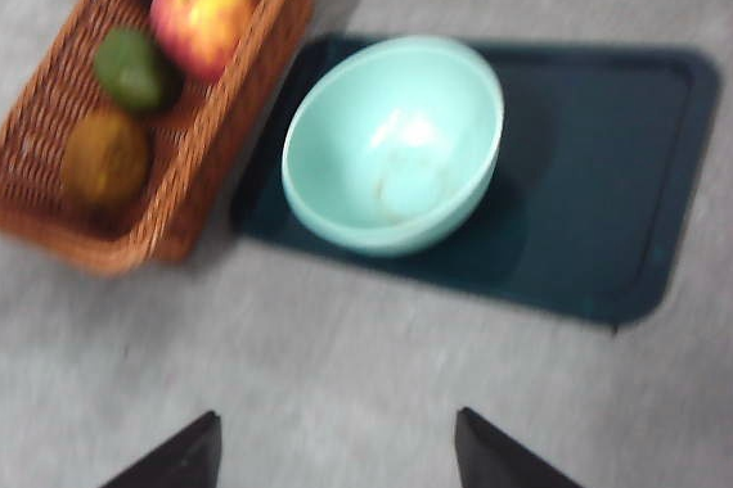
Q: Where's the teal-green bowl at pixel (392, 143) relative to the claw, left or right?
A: right
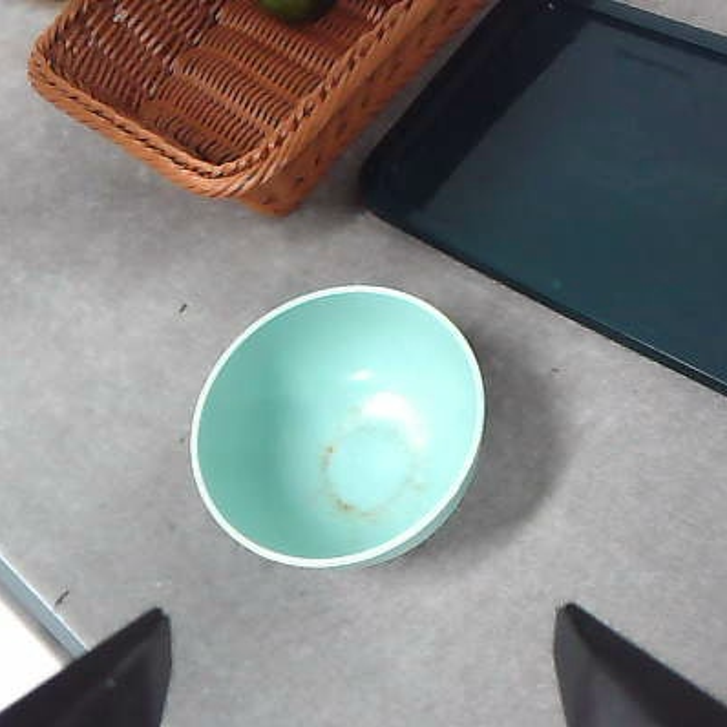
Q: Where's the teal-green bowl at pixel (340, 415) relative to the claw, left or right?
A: left
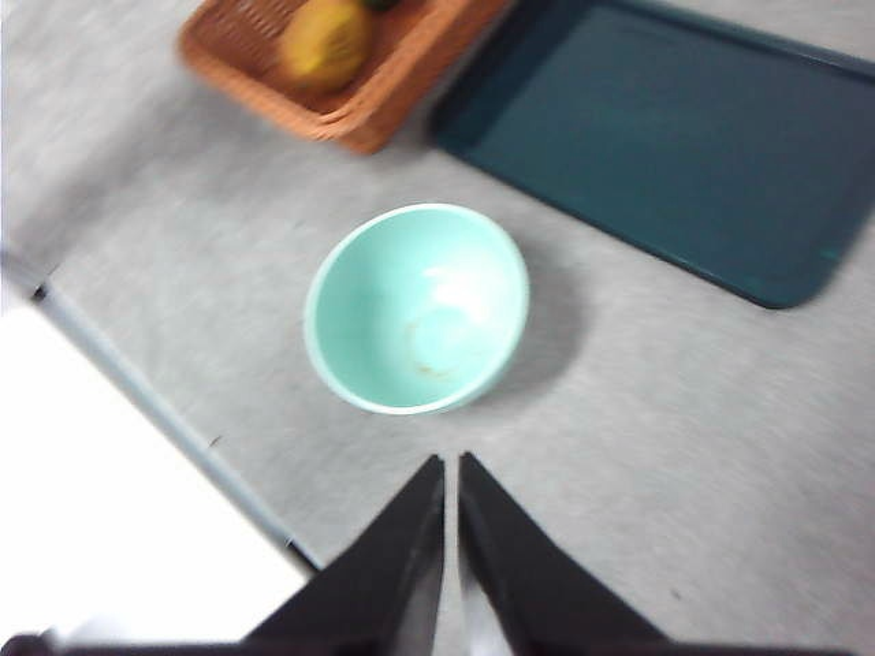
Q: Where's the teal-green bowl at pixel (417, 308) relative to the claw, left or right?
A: left
